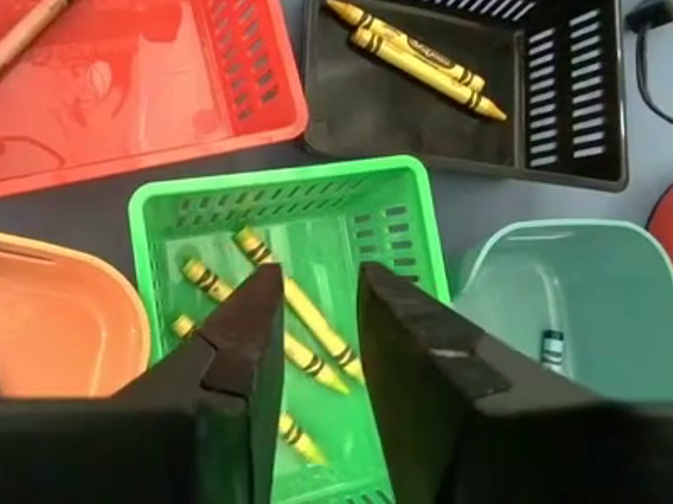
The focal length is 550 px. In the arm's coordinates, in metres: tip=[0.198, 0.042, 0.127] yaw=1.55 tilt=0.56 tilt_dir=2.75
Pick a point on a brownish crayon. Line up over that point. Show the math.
Brownish crayon: pixel (5, 52)
Spot straight below the gripper: (226, 287)
Offset right in the picture ≈ -0.093 m
Offset up in the picture ≈ 0.093 m
Picture right, in the arm's axes = (cos(yaw), sin(yaw)) = (cos(1.55), sin(1.55)) = (0.021, 1.000)
Picture up, in the arm's axes = (-sin(yaw), cos(yaw)) = (-1.000, 0.021)
Move = offset right * picture right + offset up * picture up = -0.093 * (0.021, 1.000) + 0.093 * (-1.000, 0.021) = (-0.095, -0.091) m
Target = tip + move = (0.198, 0.042) + (-0.095, -0.091) = (0.103, -0.049) m
Length of the move = sqrt((-0.095)^2 + (-0.091)^2) = 0.132 m
Lined up already (within 0.02 m)? 0.132 >= 0.02, so no
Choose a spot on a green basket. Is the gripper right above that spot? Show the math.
Green basket: pixel (290, 219)
Spot straight below the gripper: (226, 287)
Offset right in the picture ≈ 0.028 m
Offset up in the picture ≈ 0.031 m
Picture right, in the arm's axes = (cos(yaw), sin(yaw)) = (cos(1.55), sin(1.55)) = (0.021, 1.000)
Picture up, in the arm's axes = (-sin(yaw), cos(yaw)) = (-1.000, 0.021)
Move = offset right * picture right + offset up * picture up = 0.028 * (0.021, 1.000) + 0.031 * (-1.000, 0.021) = (-0.030, 0.029) m
Target = tip + move = (0.198, 0.042) + (-0.030, 0.029) = (0.168, 0.071) m
Length of the move = sqrt((-0.030)^2 + 0.029^2) = 0.042 m
Lined up (within 0.02 m)? 0.042 >= 0.02, so no
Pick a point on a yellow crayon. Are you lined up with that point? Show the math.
Yellow crayon: pixel (416, 59)
Spot straight below the gripper: (226, 287)
Offset right in the picture ≈ 0.093 m
Offset up in the picture ≈ 0.111 m
Picture right, in the arm's axes = (cos(yaw), sin(yaw)) = (cos(1.55), sin(1.55)) = (0.021, 1.000)
Picture up, in the arm's axes = (-sin(yaw), cos(yaw)) = (-1.000, 0.021)
Move = offset right * picture right + offset up * picture up = 0.093 * (0.021, 1.000) + 0.111 * (-1.000, 0.021) = (-0.109, 0.095) m
Target = tip + move = (0.198, 0.042) + (-0.109, 0.095) = (0.089, 0.137) m
Length of the move = sqrt((-0.109)^2 + 0.095^2) = 0.145 m
Lined up (within 0.02 m)? 0.145 >= 0.02, so no
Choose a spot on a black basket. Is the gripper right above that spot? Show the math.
Black basket: pixel (466, 34)
Spot straight below the gripper: (226, 287)
Offset right in the picture ≈ 0.128 m
Offset up in the picture ≈ 0.133 m
Picture right, in the arm's axes = (cos(yaw), sin(yaw)) = (cos(1.55), sin(1.55)) = (0.021, 1.000)
Picture up, in the arm's axes = (-sin(yaw), cos(yaw)) = (-1.000, 0.021)
Move = offset right * picture right + offset up * picture up = 0.128 * (0.021, 1.000) + 0.133 * (-1.000, 0.021) = (-0.130, 0.131) m
Target = tip + move = (0.198, 0.042) + (-0.130, 0.131) = (0.068, 0.173) m
Length of the move = sqrt((-0.130)^2 + 0.131^2) = 0.185 m
Lined up (within 0.02 m)? 0.185 >= 0.02, so no
